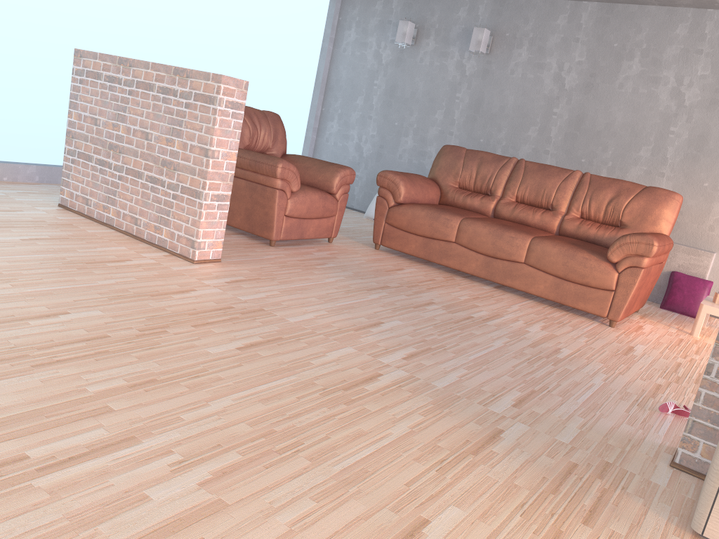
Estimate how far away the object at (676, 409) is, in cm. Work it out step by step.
Opposite edges: (660, 405), (690, 411)
Real size ≈ 13.6 cm
Size in the image = √((690 - 660)² + (411 - 405)²) = 31 px
Focal length ≈ 620 px
Distance from the camera = focal length × real size / size in the image = 620 × 13.6 / 31 = 272.0 cm
